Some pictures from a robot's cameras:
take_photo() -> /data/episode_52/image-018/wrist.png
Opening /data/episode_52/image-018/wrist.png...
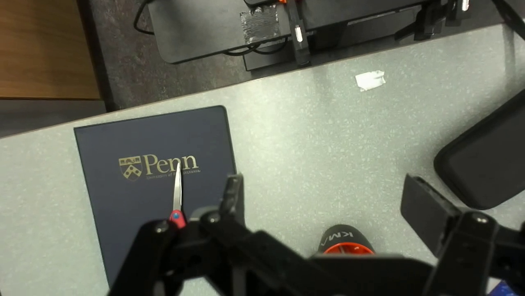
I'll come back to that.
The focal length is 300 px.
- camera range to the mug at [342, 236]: 16.9 inches
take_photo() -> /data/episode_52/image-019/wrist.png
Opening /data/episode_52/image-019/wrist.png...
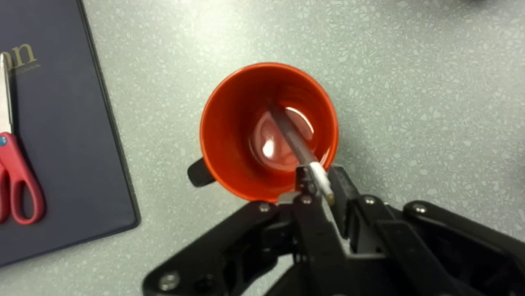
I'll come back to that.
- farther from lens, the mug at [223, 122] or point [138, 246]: point [138, 246]
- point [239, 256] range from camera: 4.0 inches
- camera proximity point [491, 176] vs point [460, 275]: point [460, 275]
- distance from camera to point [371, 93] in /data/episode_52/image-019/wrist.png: 10.0 inches
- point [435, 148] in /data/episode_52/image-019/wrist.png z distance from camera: 9.6 inches
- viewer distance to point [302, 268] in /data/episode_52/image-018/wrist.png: 3.2 inches
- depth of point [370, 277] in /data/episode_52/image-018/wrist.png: 3.4 inches
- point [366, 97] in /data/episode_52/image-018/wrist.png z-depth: 18.1 inches
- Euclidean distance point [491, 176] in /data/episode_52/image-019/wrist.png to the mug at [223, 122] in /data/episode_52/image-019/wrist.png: 8.3 inches
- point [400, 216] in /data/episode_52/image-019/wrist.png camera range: 4.7 inches
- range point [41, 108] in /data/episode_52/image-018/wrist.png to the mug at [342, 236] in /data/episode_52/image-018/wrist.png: 41.5 inches
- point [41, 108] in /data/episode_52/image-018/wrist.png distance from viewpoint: 39.2 inches
